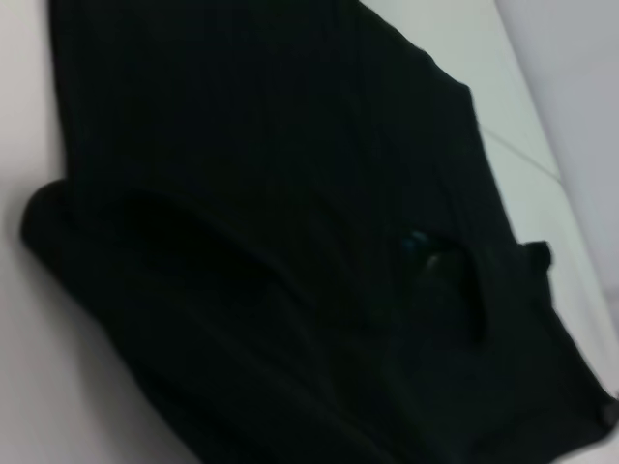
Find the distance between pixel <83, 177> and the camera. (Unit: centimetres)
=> 22.1 centimeters, roughly.
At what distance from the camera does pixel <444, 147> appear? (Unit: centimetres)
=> That's 51.5 centimeters.
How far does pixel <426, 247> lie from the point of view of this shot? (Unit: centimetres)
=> Its depth is about 42.8 centimeters.
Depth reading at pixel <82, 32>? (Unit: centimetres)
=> About 24.9 centimeters.
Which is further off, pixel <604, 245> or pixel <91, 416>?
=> It's pixel <604, 245>.
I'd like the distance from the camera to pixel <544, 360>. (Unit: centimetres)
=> 51.5 centimeters.
